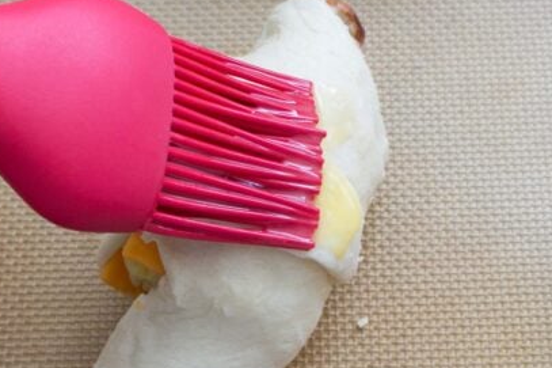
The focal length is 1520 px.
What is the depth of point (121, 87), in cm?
28.6
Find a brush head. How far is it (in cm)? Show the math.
Pixel: (239, 154)
Opposite edges: (219, 53), (258, 243)
Apparent span = √((258 − 219)² + (243 − 53)²) = 194 px
Real span ≈ 3.9 cm
Distance = focal length × real span ÷ apparent span = 1520 × 3.9 ÷ 194 = 30.6 cm
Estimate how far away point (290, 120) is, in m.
0.310
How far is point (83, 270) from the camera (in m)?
0.348
